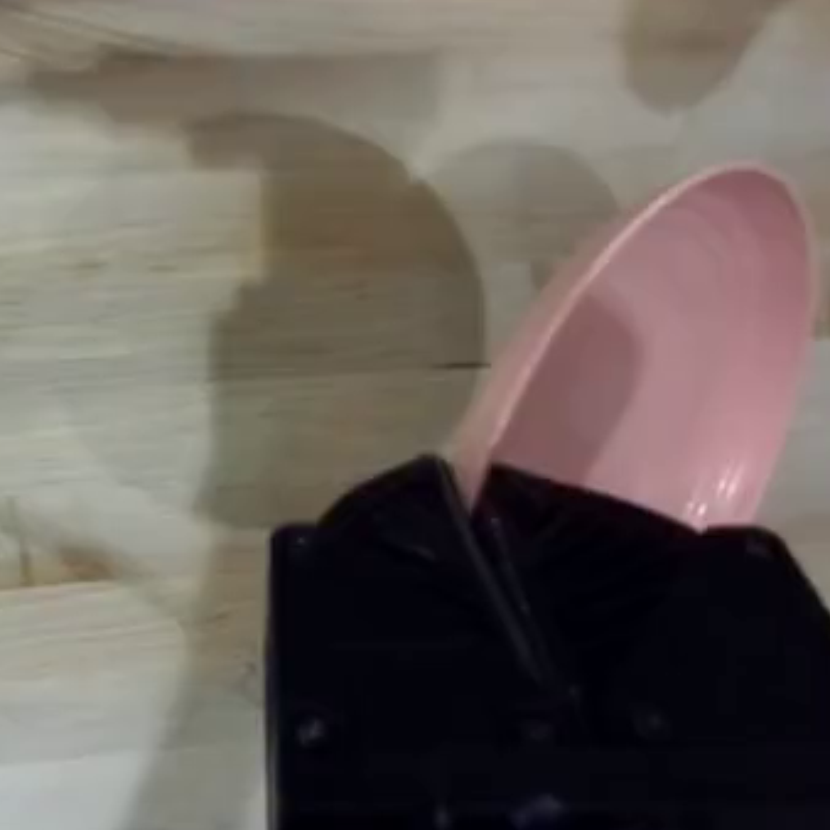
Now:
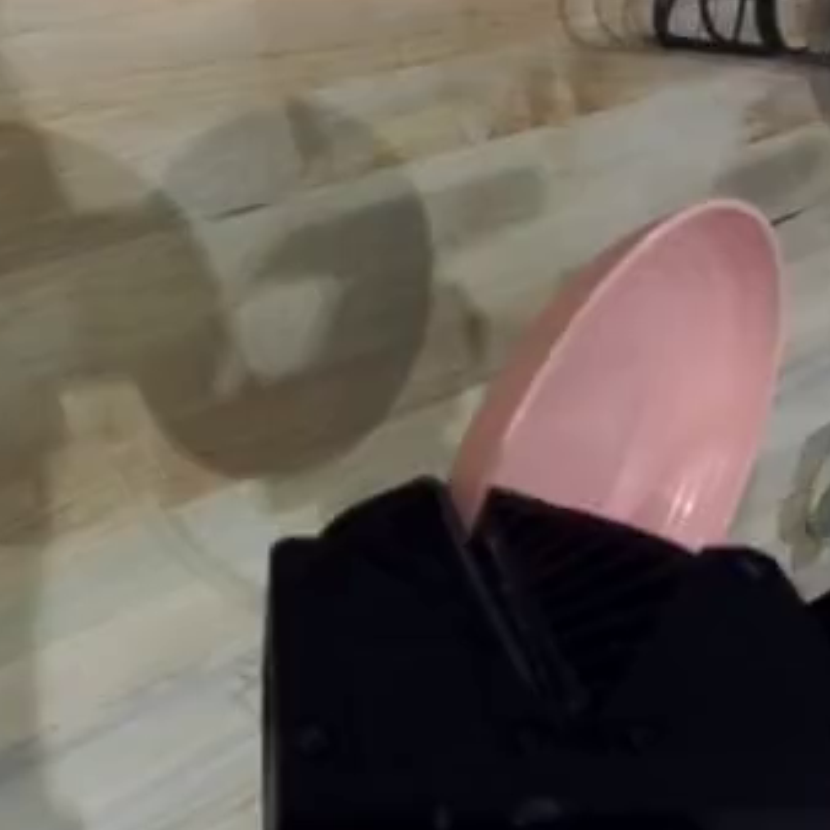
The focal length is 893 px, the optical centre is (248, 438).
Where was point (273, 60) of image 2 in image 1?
[524, 223]
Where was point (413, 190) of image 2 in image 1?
hidden
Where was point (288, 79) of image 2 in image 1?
[537, 244]
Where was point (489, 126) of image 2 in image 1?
hidden
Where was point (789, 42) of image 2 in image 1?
out of view
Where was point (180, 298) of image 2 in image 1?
[378, 438]
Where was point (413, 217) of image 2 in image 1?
hidden
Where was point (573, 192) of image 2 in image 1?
out of view
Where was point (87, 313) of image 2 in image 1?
[281, 433]
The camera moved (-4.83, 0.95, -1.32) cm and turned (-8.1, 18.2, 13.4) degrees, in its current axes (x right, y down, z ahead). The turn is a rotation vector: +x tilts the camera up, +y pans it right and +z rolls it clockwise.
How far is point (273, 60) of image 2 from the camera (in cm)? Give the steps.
Same point in image 1: (524, 223)
Lens distortion: small
Corrected for the turn = (524, 223) rotated by (8.1, -18.2, -13.4) degrees = (168, 68)
Parallax in x = 168 - 273 = -105 px
Pixels from centre = 168 - 248 = -80 px
Depth = (focal length × move right - pixels from centre × move ahead) / parallax = (893 × (-4.83) - (-80) × (-1.32)) / (-105) = (-4313.19 - 105.6) / (-105) = -4418.79 / (-105) = 42.1 cm
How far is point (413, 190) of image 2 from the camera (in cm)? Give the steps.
Same point in image 1: hidden, so can't triangulate
Depth ≈ 47.4 cm
